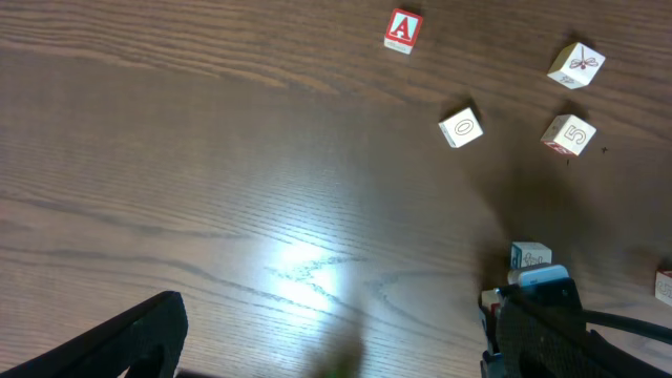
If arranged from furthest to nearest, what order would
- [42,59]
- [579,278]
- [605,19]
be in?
[42,59]
[579,278]
[605,19]

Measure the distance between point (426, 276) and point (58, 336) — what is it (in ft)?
1.65

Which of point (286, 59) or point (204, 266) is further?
point (204, 266)

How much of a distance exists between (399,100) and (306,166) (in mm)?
128

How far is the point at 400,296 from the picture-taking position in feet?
1.33

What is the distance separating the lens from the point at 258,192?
0.41m

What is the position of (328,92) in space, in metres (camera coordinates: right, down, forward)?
(-0.011, -0.108, 0.380)

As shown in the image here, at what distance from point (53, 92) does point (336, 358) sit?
1.574 feet

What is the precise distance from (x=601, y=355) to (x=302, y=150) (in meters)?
0.35

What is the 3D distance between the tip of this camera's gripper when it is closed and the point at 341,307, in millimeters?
340

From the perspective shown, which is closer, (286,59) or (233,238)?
(286,59)

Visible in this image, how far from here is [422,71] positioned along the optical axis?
0.37m

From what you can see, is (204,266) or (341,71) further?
(204,266)

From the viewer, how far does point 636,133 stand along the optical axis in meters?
0.35

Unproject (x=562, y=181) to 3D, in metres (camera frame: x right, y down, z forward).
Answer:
(0.244, -0.009, 0.369)

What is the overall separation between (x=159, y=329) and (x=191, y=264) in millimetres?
378

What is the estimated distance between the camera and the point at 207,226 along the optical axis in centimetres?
41.8

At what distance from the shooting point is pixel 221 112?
1.298ft

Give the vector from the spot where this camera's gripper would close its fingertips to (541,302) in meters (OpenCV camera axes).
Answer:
(0.165, 0.058, 0.179)

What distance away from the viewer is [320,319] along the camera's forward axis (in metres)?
0.42

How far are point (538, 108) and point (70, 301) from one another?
62.7 centimetres

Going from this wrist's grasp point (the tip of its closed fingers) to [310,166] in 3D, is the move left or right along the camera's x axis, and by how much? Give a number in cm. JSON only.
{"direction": "left", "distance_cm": 3.1}

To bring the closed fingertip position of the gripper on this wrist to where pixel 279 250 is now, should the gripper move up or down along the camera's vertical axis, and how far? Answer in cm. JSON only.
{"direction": "down", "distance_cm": 4.0}

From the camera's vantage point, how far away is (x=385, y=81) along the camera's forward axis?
1.222ft

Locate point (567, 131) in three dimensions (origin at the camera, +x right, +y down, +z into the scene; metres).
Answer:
(0.225, -0.057, 0.332)

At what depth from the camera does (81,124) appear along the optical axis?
0.41m

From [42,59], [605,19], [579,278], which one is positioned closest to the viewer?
[605,19]
